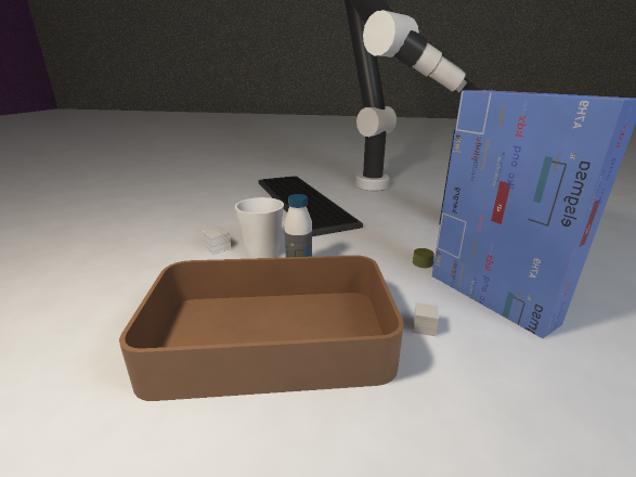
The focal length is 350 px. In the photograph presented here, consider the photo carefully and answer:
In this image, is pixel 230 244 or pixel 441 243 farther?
pixel 230 244

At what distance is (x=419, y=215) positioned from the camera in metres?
0.889

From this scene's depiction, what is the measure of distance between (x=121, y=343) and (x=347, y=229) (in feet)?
1.700

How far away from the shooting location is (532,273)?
464mm

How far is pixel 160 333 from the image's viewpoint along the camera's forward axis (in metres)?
0.480

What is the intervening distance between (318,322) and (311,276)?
78mm

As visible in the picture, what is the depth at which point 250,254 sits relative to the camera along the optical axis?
66.2cm

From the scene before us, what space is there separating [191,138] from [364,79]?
1197 millimetres

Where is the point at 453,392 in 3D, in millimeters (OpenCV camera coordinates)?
(152, 173, 394)

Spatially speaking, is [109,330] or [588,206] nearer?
[588,206]

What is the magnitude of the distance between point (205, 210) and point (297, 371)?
0.623 meters

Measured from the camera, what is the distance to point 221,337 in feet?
1.553

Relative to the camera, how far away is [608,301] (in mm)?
551

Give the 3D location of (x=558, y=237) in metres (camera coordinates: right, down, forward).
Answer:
(0.295, -0.001, 0.426)

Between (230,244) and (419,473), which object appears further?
(230,244)

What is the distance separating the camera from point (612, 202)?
0.992 m

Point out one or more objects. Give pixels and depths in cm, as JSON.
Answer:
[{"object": "block", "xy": [426, 319], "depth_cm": 47.1}, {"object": "cup", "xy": [260, 226], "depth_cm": 62.4}, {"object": "keyboard", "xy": [316, 205], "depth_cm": 89.9}]

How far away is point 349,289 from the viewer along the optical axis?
1.858 ft
